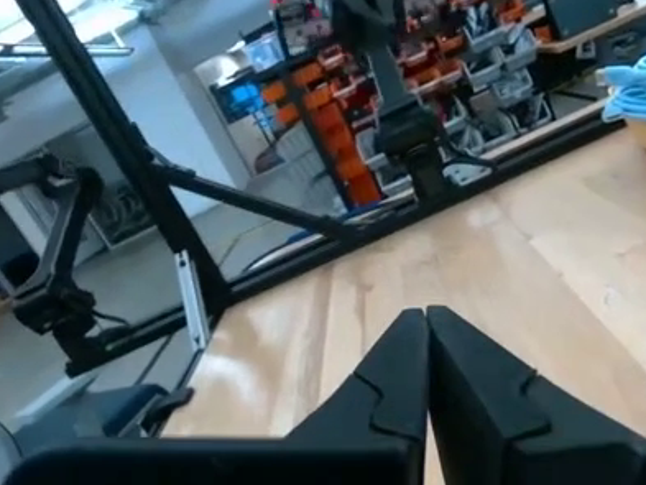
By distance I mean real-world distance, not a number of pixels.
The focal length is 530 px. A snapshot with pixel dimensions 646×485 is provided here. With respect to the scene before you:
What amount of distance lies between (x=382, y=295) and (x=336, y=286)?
7.1 centimetres

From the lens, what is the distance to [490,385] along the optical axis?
6.9cm

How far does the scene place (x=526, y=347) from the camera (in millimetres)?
337

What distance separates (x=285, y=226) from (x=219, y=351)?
0.933 ft

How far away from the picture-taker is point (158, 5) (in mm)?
4220

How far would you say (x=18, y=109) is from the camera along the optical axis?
165.14 inches

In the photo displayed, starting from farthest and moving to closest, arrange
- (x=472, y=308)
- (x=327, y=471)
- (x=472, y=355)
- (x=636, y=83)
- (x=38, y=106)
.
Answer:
(x=38, y=106) > (x=636, y=83) > (x=472, y=308) > (x=472, y=355) > (x=327, y=471)

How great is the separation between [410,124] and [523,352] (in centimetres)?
40.2

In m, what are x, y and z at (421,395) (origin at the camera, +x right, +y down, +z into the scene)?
(0.013, 0.019, 0.067)

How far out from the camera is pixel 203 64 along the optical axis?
13.783 ft

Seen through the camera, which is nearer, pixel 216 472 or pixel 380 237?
pixel 216 472

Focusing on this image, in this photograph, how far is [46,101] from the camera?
13.720ft

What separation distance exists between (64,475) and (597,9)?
2638 mm

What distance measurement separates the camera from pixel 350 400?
6.7cm

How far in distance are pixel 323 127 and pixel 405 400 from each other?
2.476 meters

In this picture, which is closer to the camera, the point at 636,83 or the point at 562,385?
the point at 562,385

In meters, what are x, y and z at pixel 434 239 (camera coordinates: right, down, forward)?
(0.115, -0.003, 0.539)

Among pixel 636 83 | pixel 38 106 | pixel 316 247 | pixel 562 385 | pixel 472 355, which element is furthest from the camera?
pixel 38 106

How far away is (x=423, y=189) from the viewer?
2.127 ft

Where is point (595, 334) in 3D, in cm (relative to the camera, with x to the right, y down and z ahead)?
(17.0, 5.7, 31.9)

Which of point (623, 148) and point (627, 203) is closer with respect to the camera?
point (627, 203)

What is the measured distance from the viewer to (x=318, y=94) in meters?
2.450

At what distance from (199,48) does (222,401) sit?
426.6 centimetres
